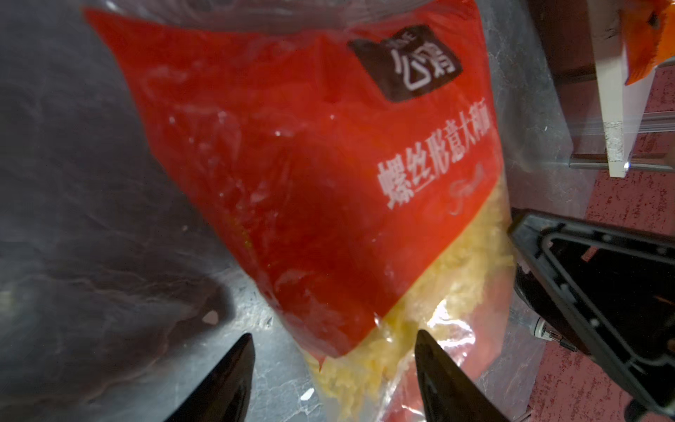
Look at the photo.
[request] Judge whether point (261, 26) lies more than 0.06 metres away from the camera.
A. No
B. Yes
[reply] B.
[request] Is it point (161, 392) or point (555, 183) that's closer to the camera?
A. point (555, 183)
B. point (161, 392)
[reply] B.
[request] Tell me the distance from the viewpoint to point (362, 179).
A. 0.041 metres
B. 0.075 metres
[reply] B.
[request] Tell me how far into the scene point (115, 366) sits, measured from the camera.
A. 0.018 metres
B. 0.084 metres
C. 0.039 metres
D. 0.181 metres
[reply] B.
[request] Looking at this photo, what's the depth of point (74, 333)?
A. 0.048 metres
B. 0.076 metres
C. 0.123 metres
D. 0.030 metres
[reply] B.
[request] i need the depth for point (299, 134)
A. 0.013 metres
B. 0.069 metres
C. 0.023 metres
D. 0.040 metres
[reply] B.
